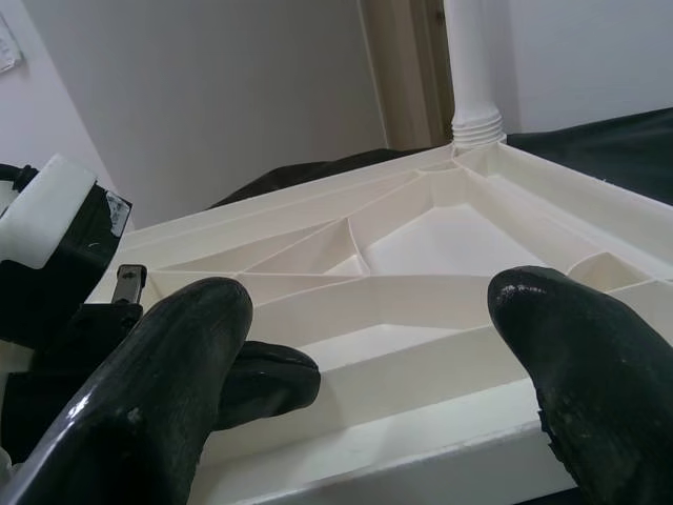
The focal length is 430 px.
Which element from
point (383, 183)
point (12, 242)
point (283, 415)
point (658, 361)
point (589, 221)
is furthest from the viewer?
point (383, 183)

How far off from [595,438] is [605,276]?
159 millimetres

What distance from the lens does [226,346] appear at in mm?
82

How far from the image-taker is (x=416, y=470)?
11.8cm

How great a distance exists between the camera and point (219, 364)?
0.08 meters

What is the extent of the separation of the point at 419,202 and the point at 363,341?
0.19 meters

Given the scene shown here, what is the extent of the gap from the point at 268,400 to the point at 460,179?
0.967 ft

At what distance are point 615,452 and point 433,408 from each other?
0.390 feet

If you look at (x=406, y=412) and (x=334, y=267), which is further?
(x=334, y=267)

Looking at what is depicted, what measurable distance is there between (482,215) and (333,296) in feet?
0.60

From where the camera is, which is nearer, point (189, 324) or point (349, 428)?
point (189, 324)

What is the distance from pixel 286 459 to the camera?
17.0 cm

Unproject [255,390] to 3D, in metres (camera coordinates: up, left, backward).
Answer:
(-0.052, 0.030, -0.156)

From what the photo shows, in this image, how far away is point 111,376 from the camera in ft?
0.20

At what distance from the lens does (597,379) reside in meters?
0.07

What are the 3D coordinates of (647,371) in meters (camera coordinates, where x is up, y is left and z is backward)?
(-0.018, -0.044, -0.060)

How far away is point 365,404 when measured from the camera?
178 millimetres

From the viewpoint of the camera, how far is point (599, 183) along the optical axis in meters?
0.28

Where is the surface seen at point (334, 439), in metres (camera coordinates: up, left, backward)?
(-0.079, 0.001, -0.176)

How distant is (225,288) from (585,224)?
280 mm

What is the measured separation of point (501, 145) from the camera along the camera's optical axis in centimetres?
42.7

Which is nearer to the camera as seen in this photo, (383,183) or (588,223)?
(588,223)

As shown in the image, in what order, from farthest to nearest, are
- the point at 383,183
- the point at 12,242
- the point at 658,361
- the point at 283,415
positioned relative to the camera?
1. the point at 383,183
2. the point at 283,415
3. the point at 12,242
4. the point at 658,361
